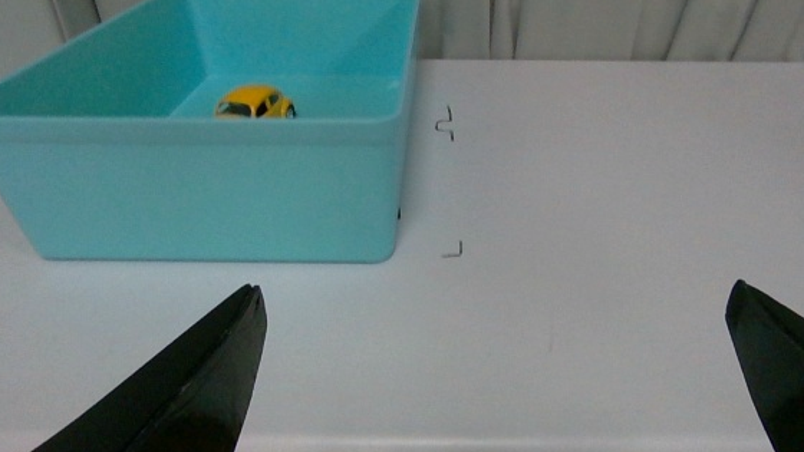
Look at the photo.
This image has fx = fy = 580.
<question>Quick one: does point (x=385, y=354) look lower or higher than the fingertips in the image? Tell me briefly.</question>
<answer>Point (x=385, y=354) is lower in the image.</answer>
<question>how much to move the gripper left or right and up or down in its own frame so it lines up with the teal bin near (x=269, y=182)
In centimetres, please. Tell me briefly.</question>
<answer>It's 10.4 cm left and 10.2 cm down.</answer>
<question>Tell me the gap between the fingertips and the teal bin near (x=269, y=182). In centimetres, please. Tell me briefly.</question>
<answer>It's 25.0 cm.</answer>
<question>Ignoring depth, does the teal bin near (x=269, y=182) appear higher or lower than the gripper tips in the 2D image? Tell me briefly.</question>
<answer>In the 2D image, the teal bin near (x=269, y=182) appears higher than the gripper tips.</answer>
